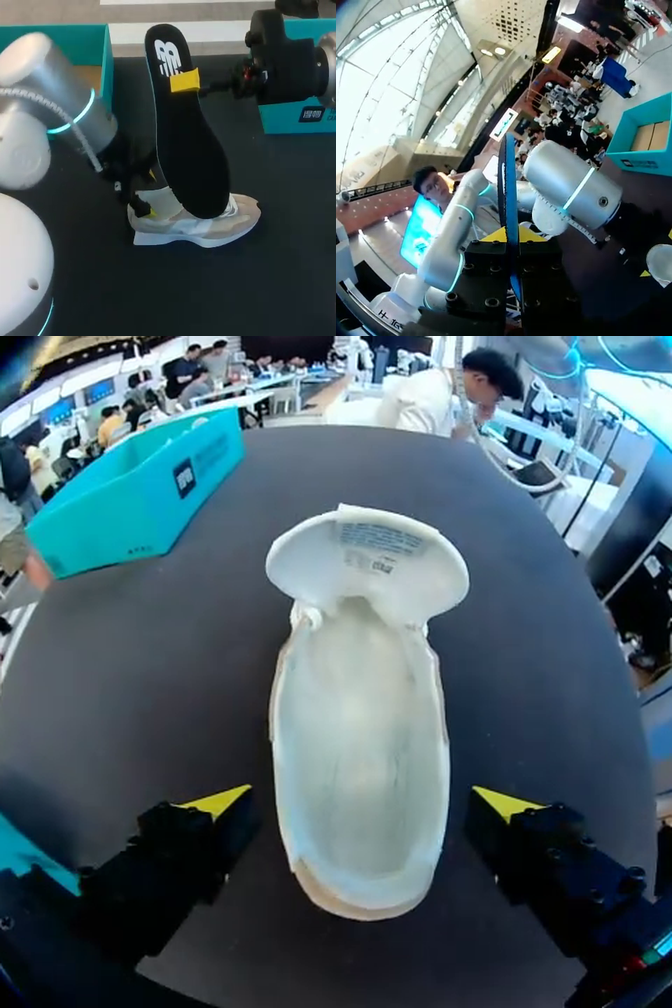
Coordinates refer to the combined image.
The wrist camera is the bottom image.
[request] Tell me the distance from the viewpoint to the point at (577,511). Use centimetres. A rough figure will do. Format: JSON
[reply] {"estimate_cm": 110}
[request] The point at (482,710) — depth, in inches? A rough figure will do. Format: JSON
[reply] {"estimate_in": 9}
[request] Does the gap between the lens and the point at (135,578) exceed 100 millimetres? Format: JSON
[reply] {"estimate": true}
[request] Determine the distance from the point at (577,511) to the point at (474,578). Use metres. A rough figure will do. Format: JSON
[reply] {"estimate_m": 1.67}
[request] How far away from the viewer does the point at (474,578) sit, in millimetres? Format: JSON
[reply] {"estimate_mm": 315}
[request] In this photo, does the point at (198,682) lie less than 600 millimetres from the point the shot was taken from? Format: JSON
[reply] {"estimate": true}
